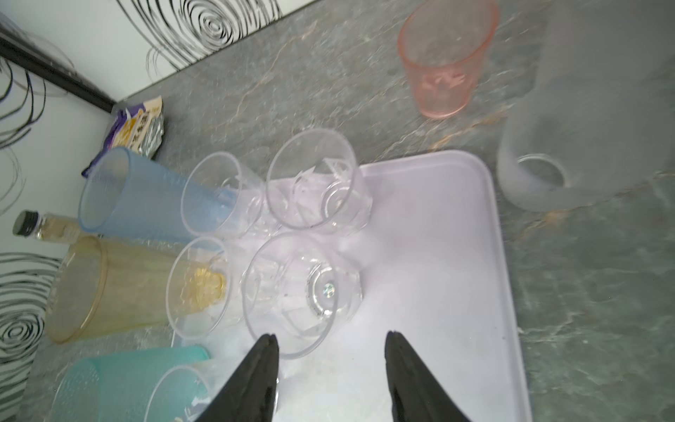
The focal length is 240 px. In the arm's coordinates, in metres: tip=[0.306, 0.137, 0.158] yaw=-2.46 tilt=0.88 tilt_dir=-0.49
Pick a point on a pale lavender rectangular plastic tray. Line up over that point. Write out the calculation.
Pale lavender rectangular plastic tray: pixel (427, 252)
Spot straight below the gripper: (398, 317)
Gap right in the picture ≈ 0.032 m
Gap up in the picture ≈ 0.055 m
Picture right, in the arm's axes = (cos(yaw), sin(yaw)) = (cos(-2.46), sin(-2.46)) = (-0.777, -0.630)
Picture up, in the arm's axes = (-sin(yaw), cos(yaw)) = (0.630, -0.777)
Move = gap right · picture right + gap up · picture up = 0.032 · (-0.777, -0.630) + 0.055 · (0.630, -0.777) = (0.010, -0.063) m
Goal = tip + move = (0.306, 0.137) + (0.010, -0.063) = (0.316, 0.074) m
Distance to move = √(0.010² + (-0.063)²) = 0.064 m
Lined up to begin with (within 0.02 m)? 0.064 ≥ 0.02, so no
